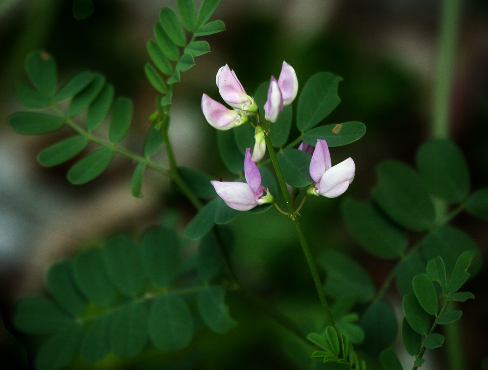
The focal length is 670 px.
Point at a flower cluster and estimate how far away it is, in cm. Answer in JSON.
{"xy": [273, 108], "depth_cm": 13.9}
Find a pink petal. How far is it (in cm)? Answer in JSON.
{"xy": [236, 194], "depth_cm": 14.8}
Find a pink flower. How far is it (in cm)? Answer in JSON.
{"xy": [243, 189], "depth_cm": 14.8}
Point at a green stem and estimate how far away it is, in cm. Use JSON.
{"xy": [301, 234], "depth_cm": 14.9}
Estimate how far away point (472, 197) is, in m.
0.201
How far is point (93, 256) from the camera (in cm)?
21.6
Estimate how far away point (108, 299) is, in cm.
21.2
